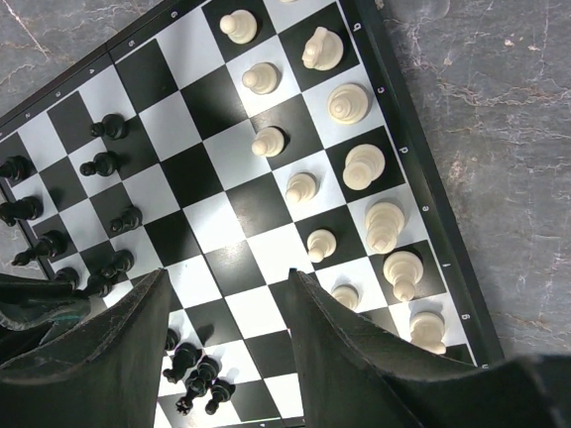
Were the black pawn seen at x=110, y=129 dragged directly away from the gripper, would it drift right or left in this view?
A) right
B) left
B
If this photo were flipped horizontally, which side would the black pawn be on, right or left?
A) left
B) right
B
